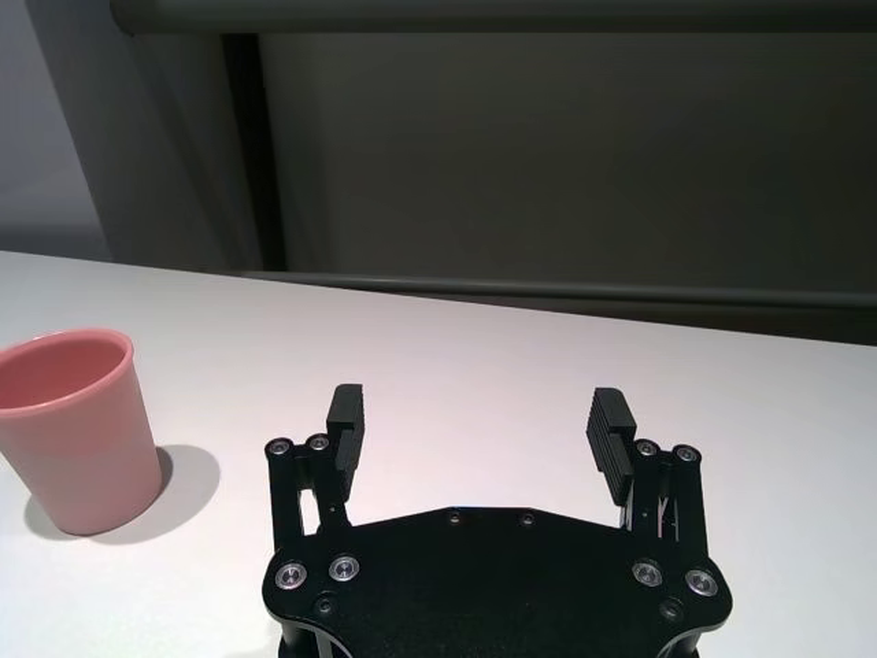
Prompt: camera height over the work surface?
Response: The lens's height over the work surface is 219 mm.

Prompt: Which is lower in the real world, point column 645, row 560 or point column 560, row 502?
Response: The one that's lower is point column 560, row 502.

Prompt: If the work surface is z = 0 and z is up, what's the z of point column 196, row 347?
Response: Point column 196, row 347 is 0 mm above the work surface.

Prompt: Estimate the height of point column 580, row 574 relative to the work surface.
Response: Measured up from the work surface, point column 580, row 574 is at 125 mm.

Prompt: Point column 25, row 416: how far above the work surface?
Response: Measured up from the work surface, point column 25, row 416 is at 82 mm.

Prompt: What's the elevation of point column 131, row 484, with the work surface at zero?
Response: Point column 131, row 484 is 21 mm above the work surface.

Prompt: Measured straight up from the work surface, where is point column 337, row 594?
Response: Relative to the work surface, the height of point column 337, row 594 is 126 mm.

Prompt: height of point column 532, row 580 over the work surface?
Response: Measured up from the work surface, point column 532, row 580 is at 125 mm.

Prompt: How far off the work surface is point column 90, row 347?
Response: Measured up from the work surface, point column 90, row 347 is at 78 mm.

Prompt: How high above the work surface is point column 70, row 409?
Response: Point column 70, row 409 is 79 mm above the work surface.

